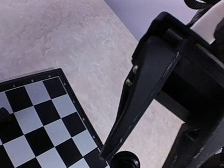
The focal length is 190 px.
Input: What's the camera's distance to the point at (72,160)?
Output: 9.8in
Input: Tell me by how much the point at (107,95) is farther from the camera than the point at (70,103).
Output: 3.4in
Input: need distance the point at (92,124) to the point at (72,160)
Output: 3.4in
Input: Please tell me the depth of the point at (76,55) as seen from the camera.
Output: 15.0in
